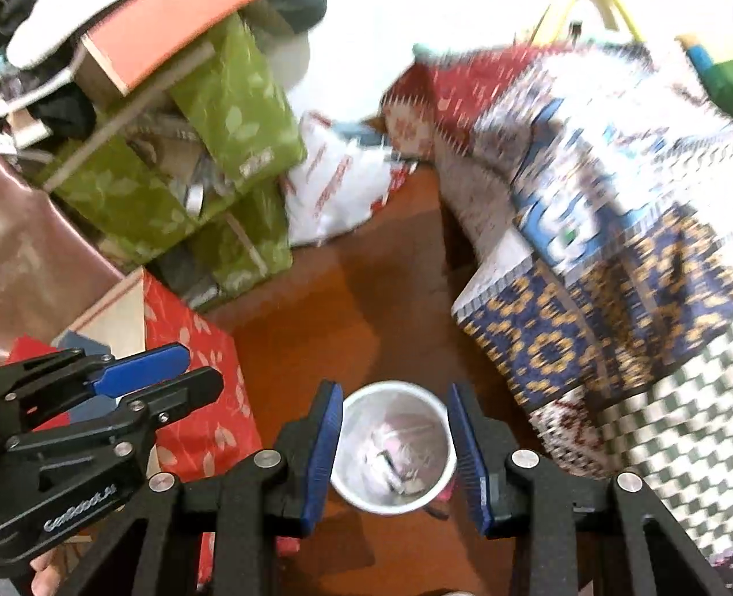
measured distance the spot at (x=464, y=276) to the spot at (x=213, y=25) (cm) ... 67.7
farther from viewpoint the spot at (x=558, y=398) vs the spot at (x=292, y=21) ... spot at (x=292, y=21)
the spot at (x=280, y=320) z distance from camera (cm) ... 82.9
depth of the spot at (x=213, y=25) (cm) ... 32.1
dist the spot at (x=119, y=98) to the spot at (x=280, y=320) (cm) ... 60.4
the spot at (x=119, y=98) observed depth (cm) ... 33.6
